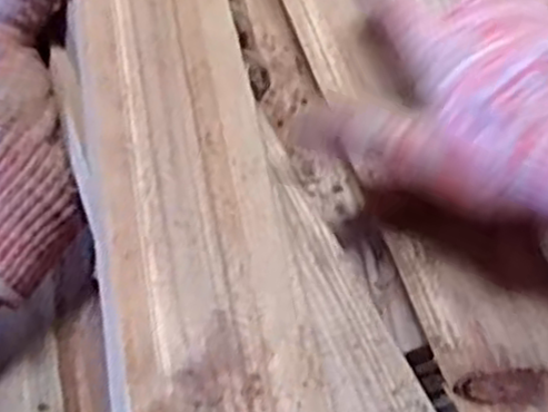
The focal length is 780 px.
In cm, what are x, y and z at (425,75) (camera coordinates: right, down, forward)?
(6.4, -5.5, 32.4)

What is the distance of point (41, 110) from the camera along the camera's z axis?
37.8 centimetres

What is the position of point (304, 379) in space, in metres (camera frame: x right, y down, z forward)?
(0.012, 0.057, 0.266)

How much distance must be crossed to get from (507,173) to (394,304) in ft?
0.34

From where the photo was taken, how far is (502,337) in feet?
1.04

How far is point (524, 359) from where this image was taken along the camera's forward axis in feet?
1.02

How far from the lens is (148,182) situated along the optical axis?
11.82 inches

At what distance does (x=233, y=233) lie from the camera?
0.30m

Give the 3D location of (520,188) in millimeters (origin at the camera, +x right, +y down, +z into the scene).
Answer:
(91, -6, 278)

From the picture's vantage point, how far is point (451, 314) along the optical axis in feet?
1.08

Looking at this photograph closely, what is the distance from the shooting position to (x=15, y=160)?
0.37m

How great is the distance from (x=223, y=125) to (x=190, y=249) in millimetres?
65

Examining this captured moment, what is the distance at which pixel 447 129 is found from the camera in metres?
0.30

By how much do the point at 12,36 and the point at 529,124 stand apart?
0.22 metres

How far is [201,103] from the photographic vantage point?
0.34 meters
